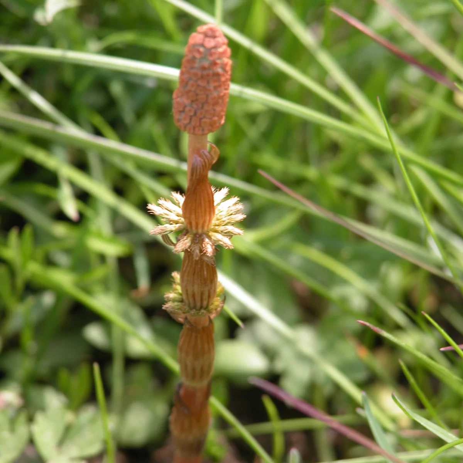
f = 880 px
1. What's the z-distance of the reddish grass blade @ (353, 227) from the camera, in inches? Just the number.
8.2
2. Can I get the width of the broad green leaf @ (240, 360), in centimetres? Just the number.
1.1
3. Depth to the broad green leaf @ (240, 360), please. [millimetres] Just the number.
238
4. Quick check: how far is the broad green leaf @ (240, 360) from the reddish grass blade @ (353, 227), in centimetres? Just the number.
5.3
